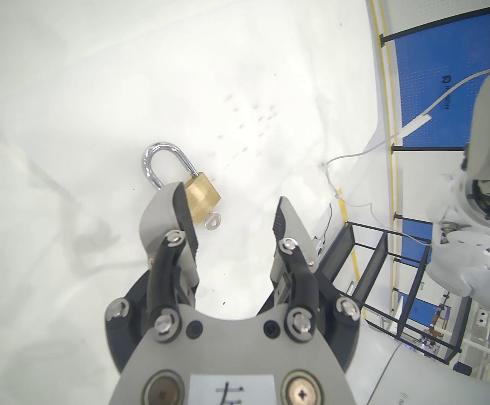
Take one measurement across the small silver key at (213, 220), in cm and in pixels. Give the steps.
Physical size ≈ 2.0 cm
Endpoints: (207, 229), (219, 213)
Apparent size = √((219 - 207)² + (229 - 213)²) = 20 px
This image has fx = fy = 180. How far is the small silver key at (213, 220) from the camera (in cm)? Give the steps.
Distance = focal length · physical size / apparent size = 180 · 2.0 / 20 = 18.0 cm
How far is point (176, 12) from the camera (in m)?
0.138
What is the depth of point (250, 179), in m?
0.223
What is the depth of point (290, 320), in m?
0.060
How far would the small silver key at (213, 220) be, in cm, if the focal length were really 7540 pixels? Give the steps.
Distance = focal length · physical size / apparent size = 7540 · 2.0 / 20 = 754.0 cm
